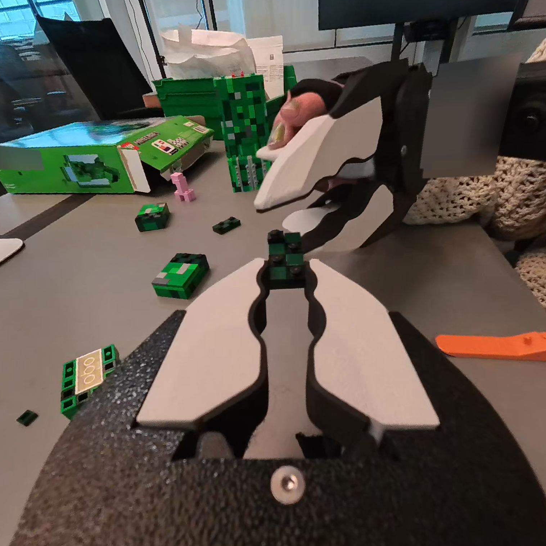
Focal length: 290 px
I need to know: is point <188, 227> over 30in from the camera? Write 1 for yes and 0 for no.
0

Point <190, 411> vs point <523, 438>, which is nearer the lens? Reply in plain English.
Point <190, 411> is nearer the lens.

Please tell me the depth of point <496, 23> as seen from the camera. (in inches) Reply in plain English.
Roughly 117.4in from the viewpoint.

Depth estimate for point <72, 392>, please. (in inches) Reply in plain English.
Maybe 7.3in.

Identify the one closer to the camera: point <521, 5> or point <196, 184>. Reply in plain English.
Pretty sure it's point <196, 184>.

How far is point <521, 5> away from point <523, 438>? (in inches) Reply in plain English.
47.6in

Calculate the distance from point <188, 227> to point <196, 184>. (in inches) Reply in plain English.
~6.2in

